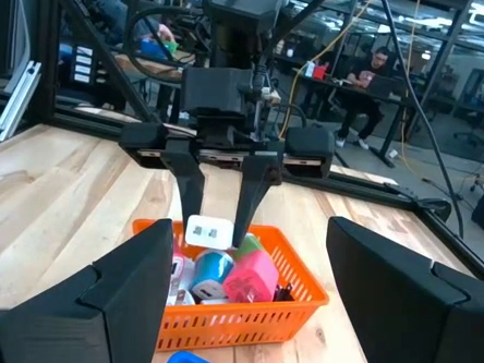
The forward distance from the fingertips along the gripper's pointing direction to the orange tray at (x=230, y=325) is 12.5 centimeters.
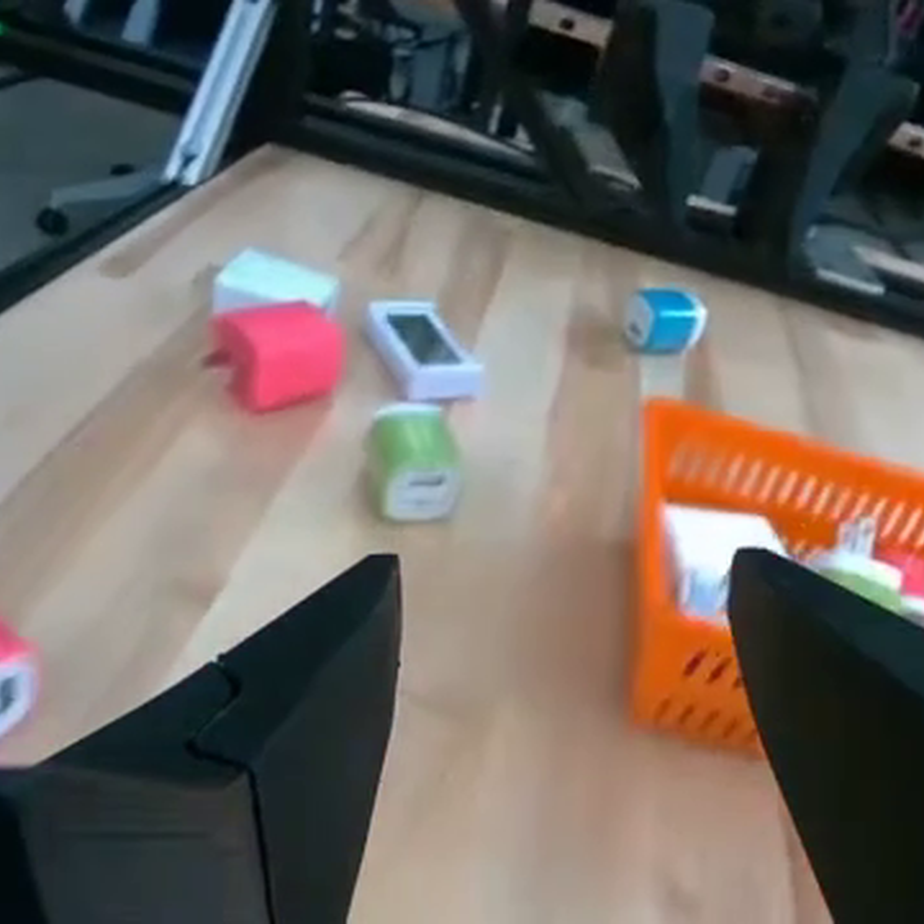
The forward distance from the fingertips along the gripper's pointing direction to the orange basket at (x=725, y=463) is 19.4 centimeters.
